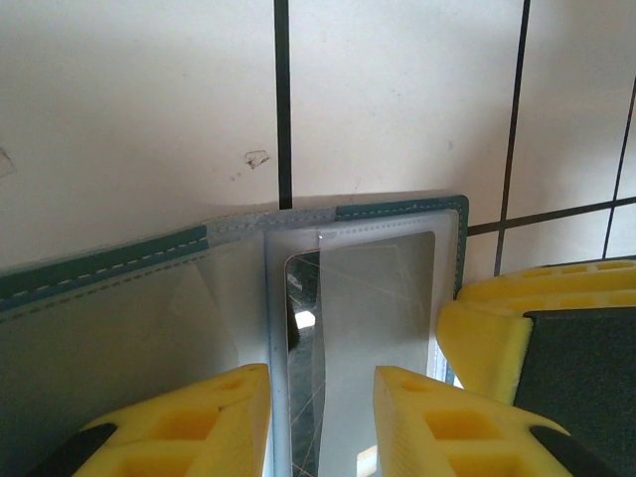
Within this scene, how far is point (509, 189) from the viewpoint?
15.9cm

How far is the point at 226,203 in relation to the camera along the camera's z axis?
98 mm

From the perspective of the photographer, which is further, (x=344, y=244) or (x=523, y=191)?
(x=523, y=191)

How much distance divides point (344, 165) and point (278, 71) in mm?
32

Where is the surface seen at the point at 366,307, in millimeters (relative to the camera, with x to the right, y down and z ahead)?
(16, 21, 123)

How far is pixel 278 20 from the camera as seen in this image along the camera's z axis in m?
0.096

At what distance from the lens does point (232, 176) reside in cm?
9.8

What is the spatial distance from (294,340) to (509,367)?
0.058 metres

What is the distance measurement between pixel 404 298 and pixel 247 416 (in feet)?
0.256

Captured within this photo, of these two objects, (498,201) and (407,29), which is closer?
(407,29)

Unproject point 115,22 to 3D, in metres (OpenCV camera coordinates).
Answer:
(-0.040, -0.044, 0.078)

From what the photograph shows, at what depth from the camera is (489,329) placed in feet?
0.365

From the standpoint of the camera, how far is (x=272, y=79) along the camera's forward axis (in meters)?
0.098

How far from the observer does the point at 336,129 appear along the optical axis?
0.111 m

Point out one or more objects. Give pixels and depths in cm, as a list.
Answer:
- dark credit card (302,358): 11.3 cm

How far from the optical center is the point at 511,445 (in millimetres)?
58

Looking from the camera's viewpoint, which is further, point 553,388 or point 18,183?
point 553,388
